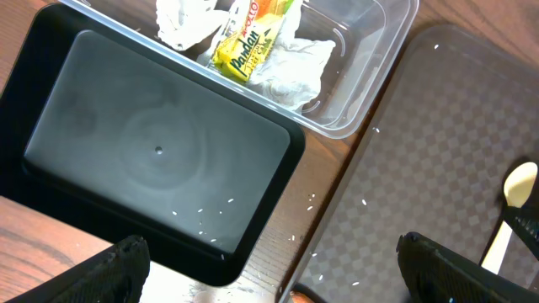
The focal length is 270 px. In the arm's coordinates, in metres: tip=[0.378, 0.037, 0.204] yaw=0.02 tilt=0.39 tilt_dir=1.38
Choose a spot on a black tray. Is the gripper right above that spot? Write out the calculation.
Black tray: at (62, 178)
Spot straight below the gripper: (254, 168)
Gap right in the picture ≈ -0.208 m
Gap up in the picture ≈ -0.012 m
Picture right, in the arm's axes = (cos(yaw), sin(yaw)) = (cos(0.02), sin(0.02)) = (1.000, 0.020)
Picture up, in the arm's axes = (-sin(yaw), cos(yaw)) = (-0.020, 1.000)
Move = gap right * picture right + gap up * picture up = -0.208 * (1.000, 0.020) + (-0.012) * (-0.020, 1.000) = (-0.208, -0.016) m
New position = tip + move = (0.378, 0.037) + (-0.208, -0.016) = (0.170, 0.021) m
Distance to move = sqrt((-0.208)^2 + (-0.016)^2) = 0.209 m
Lined up (within 0.02 m)? 0.209 >= 0.02, so no
